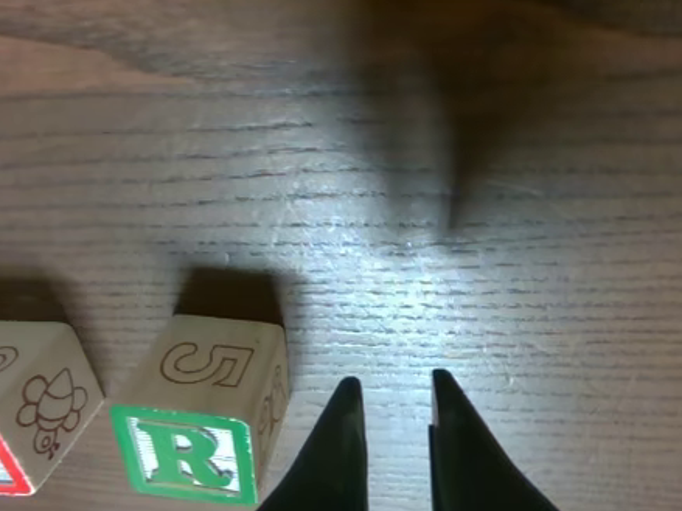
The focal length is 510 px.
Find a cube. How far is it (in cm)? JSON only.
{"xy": [196, 413], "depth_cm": 10.2}
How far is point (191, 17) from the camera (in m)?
0.094
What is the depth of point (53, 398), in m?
0.127
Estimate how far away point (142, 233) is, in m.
0.118
